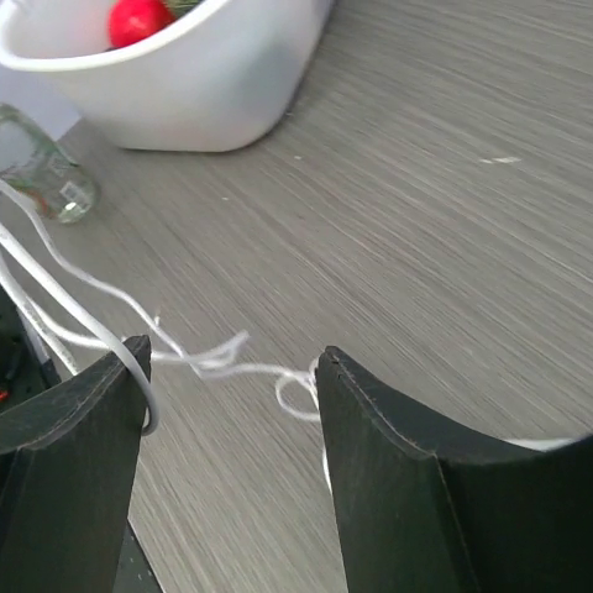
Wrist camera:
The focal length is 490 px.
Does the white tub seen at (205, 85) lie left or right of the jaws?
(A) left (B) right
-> A
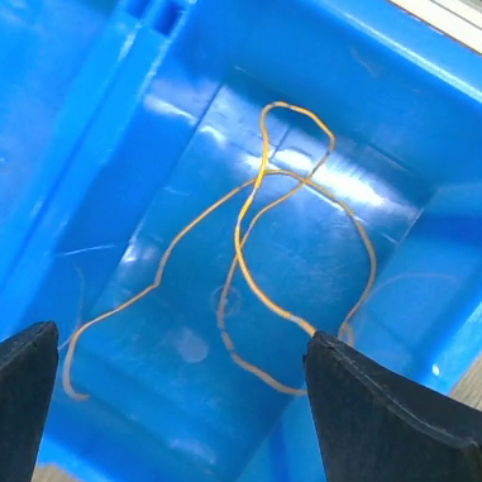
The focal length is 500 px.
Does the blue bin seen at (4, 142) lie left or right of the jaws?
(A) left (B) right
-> A
